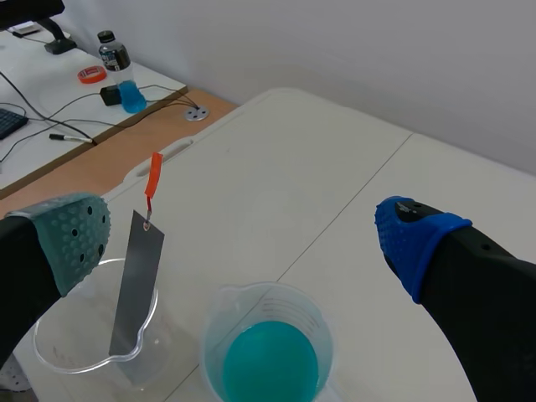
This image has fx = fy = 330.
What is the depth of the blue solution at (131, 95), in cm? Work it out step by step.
Actual span ≈ 6.1 cm
Edges: (121, 101), (140, 92)
Apparent span = √((140 - 121)² + (101 - 92)²) = 21 px
Distance = focal length × actual span / apparent span = 330 × 6.1 / 21 = 95.9 cm
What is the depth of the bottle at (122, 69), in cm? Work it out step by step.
Actual span ≈ 6.3 cm
Edges: (110, 75), (131, 66)
Apparent span = √((131 - 110)² + (75 - 66)²) = 23 px
Distance = focal length × actual span / apparent span = 330 × 6.3 / 23 = 90.4 cm
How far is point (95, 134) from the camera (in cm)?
91.2
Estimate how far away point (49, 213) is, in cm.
8.5
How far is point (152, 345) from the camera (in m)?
0.301
